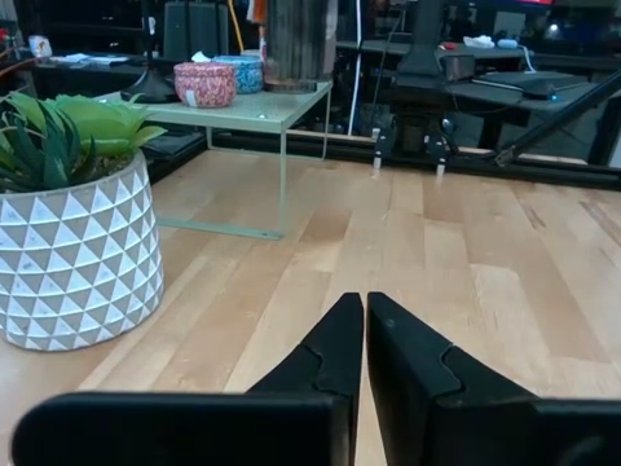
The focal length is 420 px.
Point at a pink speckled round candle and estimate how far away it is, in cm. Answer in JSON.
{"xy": [205, 79], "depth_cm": 41.5}
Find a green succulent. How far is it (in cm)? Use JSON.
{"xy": [109, 122], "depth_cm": 27.4}
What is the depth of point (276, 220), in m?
0.510
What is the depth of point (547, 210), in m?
0.583
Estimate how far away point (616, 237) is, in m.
0.519
